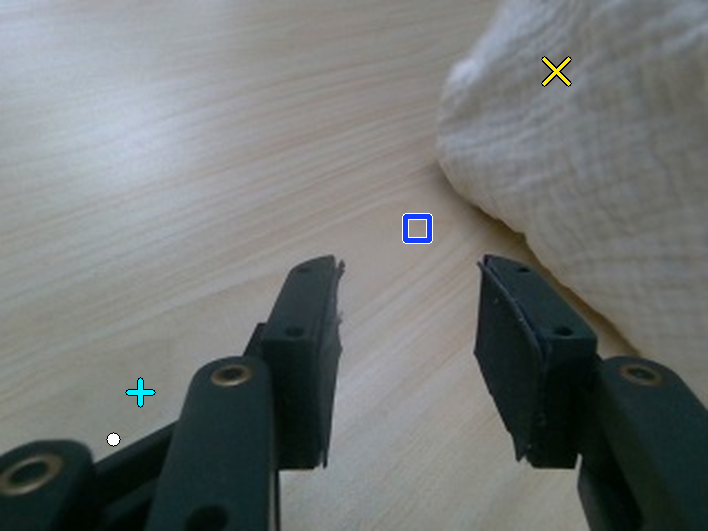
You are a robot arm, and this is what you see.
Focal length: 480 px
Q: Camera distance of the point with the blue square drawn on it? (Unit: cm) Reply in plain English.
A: 22.2 centimeters or so.
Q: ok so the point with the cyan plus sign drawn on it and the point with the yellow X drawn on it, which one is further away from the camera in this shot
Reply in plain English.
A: I think the point with the yellow X drawn on it.
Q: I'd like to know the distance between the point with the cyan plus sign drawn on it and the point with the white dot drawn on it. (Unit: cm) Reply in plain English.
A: Close to 1.5 centimeters.
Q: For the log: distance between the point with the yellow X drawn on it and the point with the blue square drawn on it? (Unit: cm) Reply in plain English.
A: Estimated: 8.5 centimeters.
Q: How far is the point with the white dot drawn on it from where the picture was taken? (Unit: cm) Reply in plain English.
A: Close to 14.2 centimeters.
